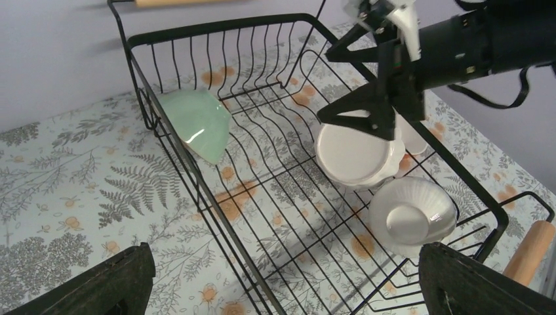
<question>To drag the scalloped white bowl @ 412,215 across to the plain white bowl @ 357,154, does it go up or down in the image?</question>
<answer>Up</answer>
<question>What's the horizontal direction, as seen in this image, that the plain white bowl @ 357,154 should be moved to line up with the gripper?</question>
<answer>Left</answer>
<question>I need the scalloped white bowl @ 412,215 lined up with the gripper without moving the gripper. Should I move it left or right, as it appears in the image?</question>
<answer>Left</answer>
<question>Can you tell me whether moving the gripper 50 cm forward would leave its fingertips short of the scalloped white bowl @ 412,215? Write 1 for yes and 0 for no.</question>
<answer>0</answer>
